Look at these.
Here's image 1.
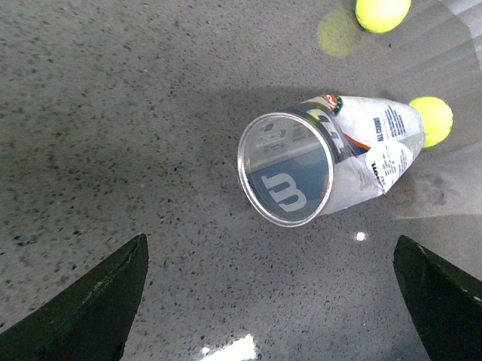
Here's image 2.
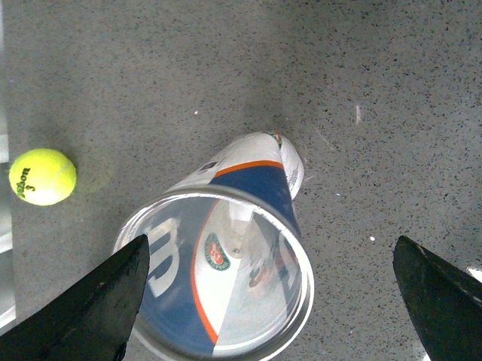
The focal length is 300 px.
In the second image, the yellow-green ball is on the left.
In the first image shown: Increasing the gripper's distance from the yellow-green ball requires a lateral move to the left.
